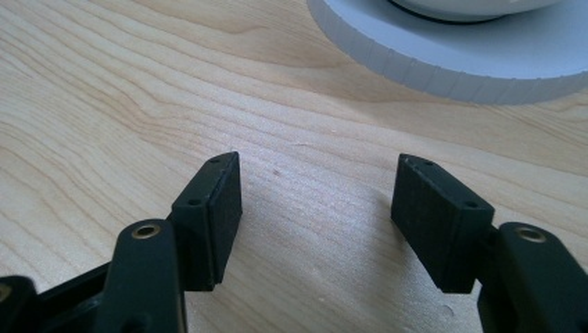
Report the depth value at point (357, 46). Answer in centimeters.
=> Around 13.9 centimeters
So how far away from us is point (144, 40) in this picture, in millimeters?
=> Around 151 millimeters
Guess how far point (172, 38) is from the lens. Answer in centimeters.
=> Around 15.2 centimeters
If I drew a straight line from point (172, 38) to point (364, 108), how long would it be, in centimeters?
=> Around 10.3 centimeters
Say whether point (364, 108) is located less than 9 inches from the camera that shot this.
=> Yep
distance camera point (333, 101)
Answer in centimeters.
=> Around 13.2 centimeters
